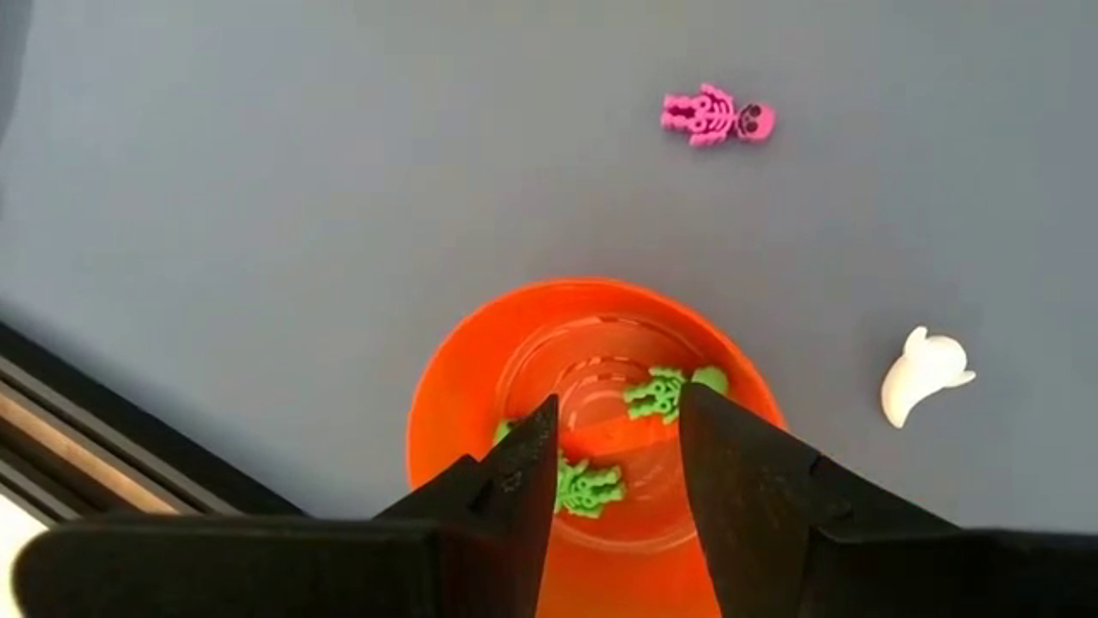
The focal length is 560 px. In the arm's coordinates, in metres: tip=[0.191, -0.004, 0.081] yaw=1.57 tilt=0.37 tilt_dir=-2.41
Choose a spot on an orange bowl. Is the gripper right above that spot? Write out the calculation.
Orange bowl: pixel (570, 337)
Going straight down, the gripper lands at: (646, 351)
Gap right in the image ≈ -0.027 m
Gap up in the image ≈ 0.004 m
Image right, in the arm's axes = (cos(yaw), sin(yaw)) = (cos(1.57), sin(1.57)) = (0.001, 1.000)
Image up, in the arm's axes = (-sin(yaw), cos(yaw)) = (-1.000, 0.001)
Move = gap right × image right + gap up × image up = -0.027 × (0.001, 1.000) + 0.004 × (-1.000, 0.001) = (-0.004, -0.027) m
New position = tip + move = (0.191, -0.004) + (-0.004, -0.027) = (0.187, -0.031) m
Distance to move = √((-0.004)² + (-0.027)²) = 0.027 m
Lined up (within 0.02 m)? 0.027 ≥ 0.02, so no
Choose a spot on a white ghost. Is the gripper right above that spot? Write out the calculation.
White ghost: pixel (929, 369)
Going straight down, the gripper lands at: (646, 351)
Gap right in the image ≈ 0.085 m
Gap up in the image ≈ -0.003 m
Image right, in the arm's axes = (cos(yaw), sin(yaw)) = (cos(1.57), sin(1.57)) = (0.001, 1.000)
Image up, in the arm's axes = (-sin(yaw), cos(yaw)) = (-1.000, 0.001)
Move = gap right × image right + gap up × image up = 0.085 × (0.001, 1.000) + (-0.003) × (-1.000, 0.001) = (0.003, 0.085) m
New position = tip + move = (0.191, -0.004) + (0.003, 0.085) = (0.194, 0.081) m
Distance to move = √(0.003² + 0.085²) = 0.085 m
Lined up (within 0.02 m)? 0.085 ≥ 0.02, so no
